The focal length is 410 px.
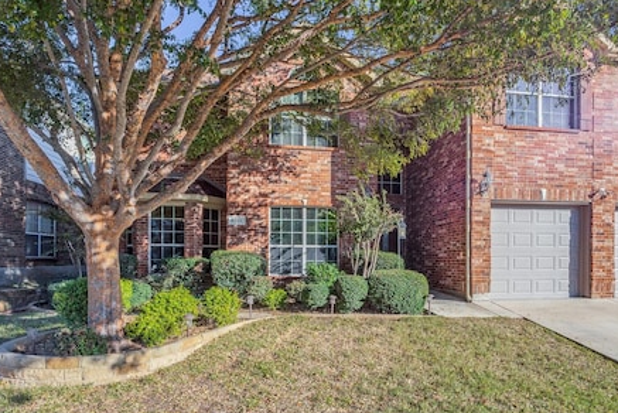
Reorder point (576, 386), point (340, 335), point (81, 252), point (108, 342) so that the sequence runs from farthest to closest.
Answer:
point (81, 252)
point (340, 335)
point (108, 342)
point (576, 386)

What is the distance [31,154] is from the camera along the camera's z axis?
5326 mm

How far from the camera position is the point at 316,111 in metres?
7.09

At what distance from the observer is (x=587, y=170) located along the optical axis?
9.77m

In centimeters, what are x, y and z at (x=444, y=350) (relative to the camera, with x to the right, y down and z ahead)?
(209, 221, 601)

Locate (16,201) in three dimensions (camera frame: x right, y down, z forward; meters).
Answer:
(-9.07, -0.10, 13.61)

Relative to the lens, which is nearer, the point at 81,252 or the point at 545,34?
the point at 545,34

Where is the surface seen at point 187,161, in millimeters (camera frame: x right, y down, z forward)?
(-3153, -1134, 11143)

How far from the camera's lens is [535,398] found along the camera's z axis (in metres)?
4.35

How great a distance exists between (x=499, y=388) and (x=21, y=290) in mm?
11373

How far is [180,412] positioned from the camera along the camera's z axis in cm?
424

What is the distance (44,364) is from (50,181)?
2.24 metres

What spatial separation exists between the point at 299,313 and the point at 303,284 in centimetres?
67

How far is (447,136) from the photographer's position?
35.4 ft

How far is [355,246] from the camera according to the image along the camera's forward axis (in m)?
9.61

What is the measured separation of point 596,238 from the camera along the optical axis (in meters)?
9.58

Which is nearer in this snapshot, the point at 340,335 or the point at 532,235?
the point at 340,335

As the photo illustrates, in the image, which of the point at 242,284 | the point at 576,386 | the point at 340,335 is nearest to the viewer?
the point at 576,386

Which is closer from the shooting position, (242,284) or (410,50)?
(410,50)

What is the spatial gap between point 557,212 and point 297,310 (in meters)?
6.98

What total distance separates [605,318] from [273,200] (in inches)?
319

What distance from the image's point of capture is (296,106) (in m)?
6.82

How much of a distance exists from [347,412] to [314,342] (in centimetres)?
229
